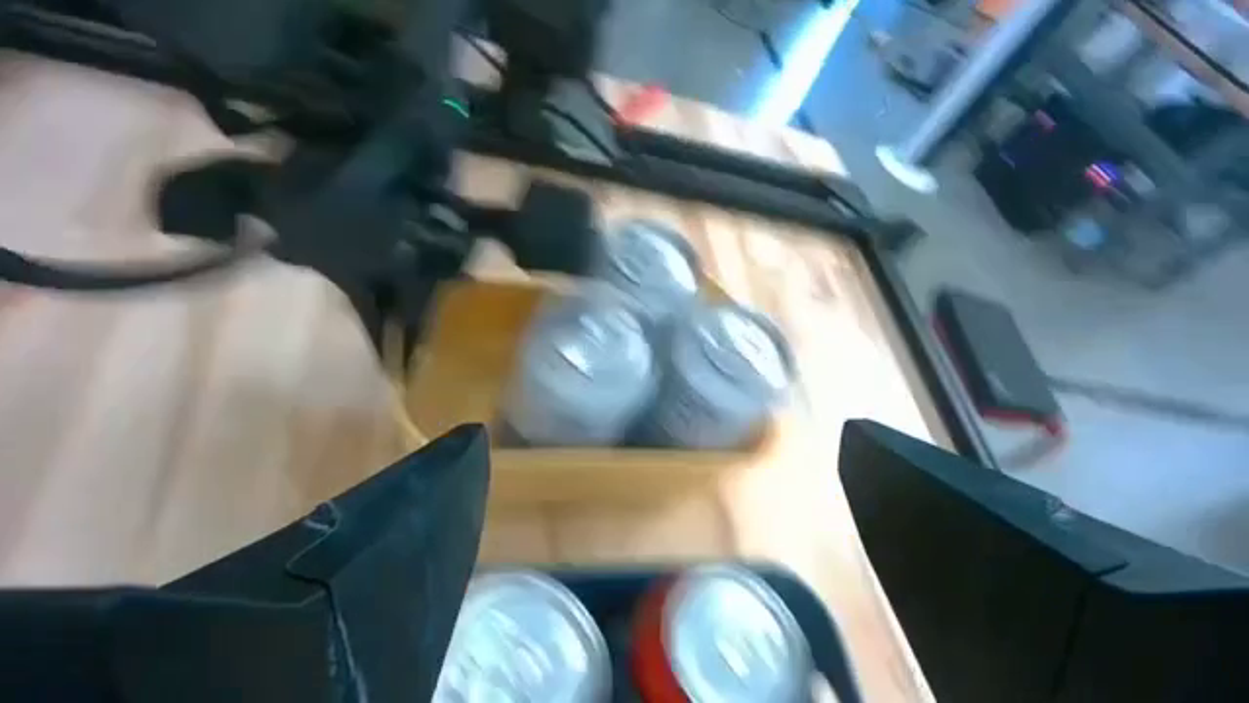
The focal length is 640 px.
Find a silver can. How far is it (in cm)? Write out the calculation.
Pixel: (726, 383)
Edge pixels: (666, 364), (776, 403)
Apparent span = sqrt((776 - 666)^2 + (403 - 364)^2) = 117 px
Actual span: about 5.6 cm
Distance from the camera = focal length * actual span / apparent span = 640 * 5.6 / 117 = 30.6 cm
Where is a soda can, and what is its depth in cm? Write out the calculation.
Pixel: (723, 651)
Edge pixels: (635, 633), (803, 633)
Apparent span = 803 - 635 = 168 px
Actual span: about 6.2 cm
Distance from the camera = focal length * actual span / apparent span = 640 * 6.2 / 168 = 23.6 cm
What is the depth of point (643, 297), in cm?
31.2
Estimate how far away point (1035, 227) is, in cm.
296.5
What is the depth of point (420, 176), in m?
0.25
